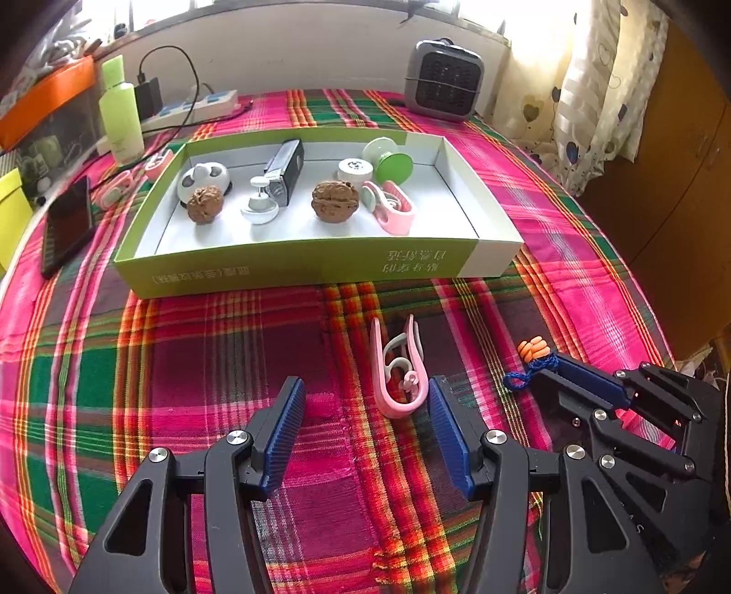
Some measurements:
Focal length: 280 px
(1) Tell me how far into the scene the green-and-white box @ [315, 267] sits, measured from the camera. Reply in plain English.
Solution: The distance from the camera to the green-and-white box @ [315, 267] is 14.3 cm.
(2) What's the depth of point [251, 228] in this frame? Reply in plain English.
Solution: Point [251, 228] has a depth from the camera of 17.4 cm.
(3) Please give distance of the green-and-white box @ [315, 267] from point [257, 101]. Reply in plain English.
Solution: The actual distance between the green-and-white box @ [315, 267] and point [257, 101] is close to 40.7 cm.
